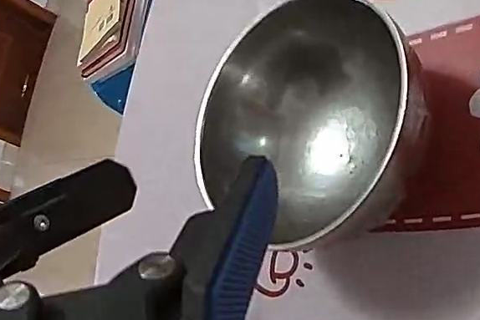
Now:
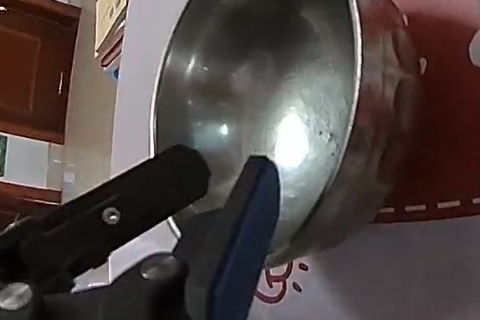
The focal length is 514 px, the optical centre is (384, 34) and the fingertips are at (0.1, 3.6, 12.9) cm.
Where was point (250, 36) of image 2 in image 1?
[299, 67]
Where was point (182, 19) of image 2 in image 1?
[239, 46]
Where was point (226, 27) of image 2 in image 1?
[280, 57]
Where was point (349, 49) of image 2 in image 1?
[380, 90]
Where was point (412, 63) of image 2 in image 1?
[430, 106]
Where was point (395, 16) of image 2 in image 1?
[420, 70]
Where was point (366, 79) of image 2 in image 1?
[406, 113]
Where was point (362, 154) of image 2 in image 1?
[393, 172]
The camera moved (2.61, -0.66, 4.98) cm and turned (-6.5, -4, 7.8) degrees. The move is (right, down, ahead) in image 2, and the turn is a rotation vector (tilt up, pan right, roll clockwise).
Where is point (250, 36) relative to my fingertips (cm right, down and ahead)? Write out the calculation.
Match in image 1: (299, 67)
Lens distortion: small
Without the rotation = (299, 67) rotated by (6.5, 4, -7.8) degrees = (337, 17)
Parallax in x = 337 - 250 = 87 px
Pixels from centre = 337 - 384 = -47 px
Depth = (focal length · move right - pixels from centre · move ahead) / parallax = (514 · 2.61 - (-47) · 4.98) / 87 = (1341.54 - (-234.06)) / 87 = 1575.6 / 87 = 18.1 cm
Right of the camera = (x - centre x) · depth / focal length = (250 - 384) · 18.1 / 514 = -4.7 cm
Down from the camera = (y - centre y) · depth / focal length = (36 - 34) · 18.1 / 514 = 0.1 cm
From the fingertips = (right, down, depth) - fingertips = (-4.7, 0.1, 18.1) - (0.1, 3.6, 12.9) = (-4.8, -3.5, 5.2) cm
Is that point where the fingertips would close? no
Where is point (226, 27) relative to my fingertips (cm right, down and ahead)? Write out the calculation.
Match in image 1: (280, 57)
Lens distortion: small
Without the rotation = (280, 57) rotated by (6.5, 4, -7.8) degrees = (317, 10)
Parallax in x = 317 - 226 = 91 px
Pixels from centre = 317 - 384 = -67 px
Depth = (focal length · move right - pixels from centre · move ahead) / parallax = (514 · 2.61 - (-67) · 4.98) / 91 = (1341.54 - (-333.66)) / 91 = 1675.2 / 91 = 18.4 cm
Right of the camera ≈ -5.9 cm
Down from the camera ≈ -0.3 cm
From the fingertips = (right, down, depth) - fingertips = (-5.9, -0.3, 18.4) - (0.1, 3.6, 12.9) = (-6.0, -3.9, 5.5) cm
Is that point where the fingertips would close? no
